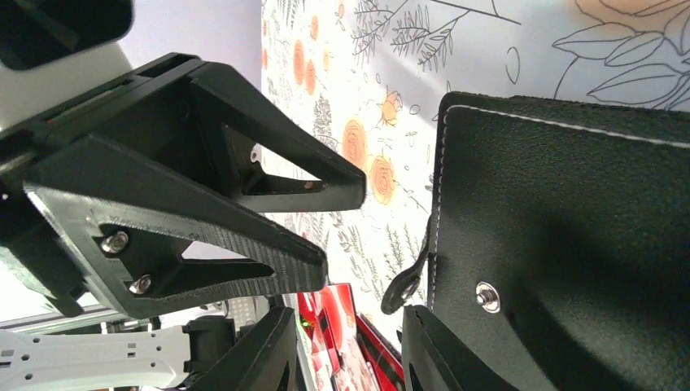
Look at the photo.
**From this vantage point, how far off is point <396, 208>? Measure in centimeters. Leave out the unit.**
18

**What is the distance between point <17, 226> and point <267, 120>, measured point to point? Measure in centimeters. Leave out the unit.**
8

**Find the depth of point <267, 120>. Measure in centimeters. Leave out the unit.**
13

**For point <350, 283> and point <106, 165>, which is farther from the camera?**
point <350, 283>

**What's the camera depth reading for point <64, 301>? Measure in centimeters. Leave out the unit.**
12

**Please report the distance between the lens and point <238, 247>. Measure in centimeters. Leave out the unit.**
10

